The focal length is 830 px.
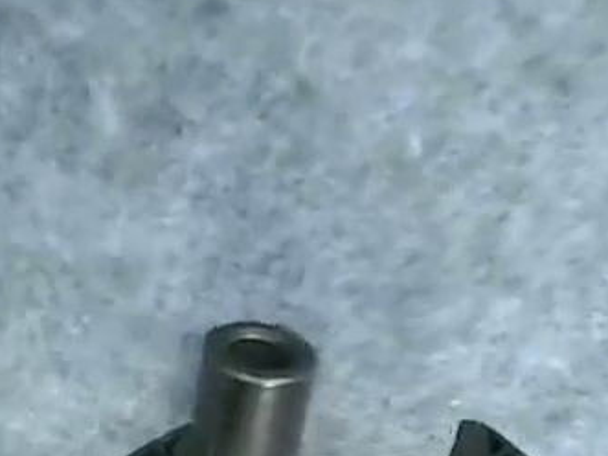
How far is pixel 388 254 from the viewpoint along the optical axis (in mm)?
130

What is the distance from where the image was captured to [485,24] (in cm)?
11.7

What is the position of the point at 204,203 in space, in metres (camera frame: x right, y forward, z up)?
(-0.015, 0.129, 0.004)

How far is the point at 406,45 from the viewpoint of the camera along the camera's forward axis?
4.67 inches

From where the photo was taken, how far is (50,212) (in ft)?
0.429

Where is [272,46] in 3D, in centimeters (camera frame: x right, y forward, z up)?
(-0.4, 12.0, 2.6)

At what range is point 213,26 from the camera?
0.119m

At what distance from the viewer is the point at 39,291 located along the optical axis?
0.135 m

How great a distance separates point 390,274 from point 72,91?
55 mm

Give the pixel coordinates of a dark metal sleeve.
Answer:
(254, 438)

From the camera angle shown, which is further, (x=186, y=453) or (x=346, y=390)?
(x=346, y=390)

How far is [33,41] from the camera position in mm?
122

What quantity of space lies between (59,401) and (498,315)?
76 millimetres

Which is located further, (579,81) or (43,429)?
(43,429)

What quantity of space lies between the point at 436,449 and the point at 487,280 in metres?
0.033

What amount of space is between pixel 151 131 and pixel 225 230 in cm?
1.9

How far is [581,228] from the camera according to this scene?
127 mm
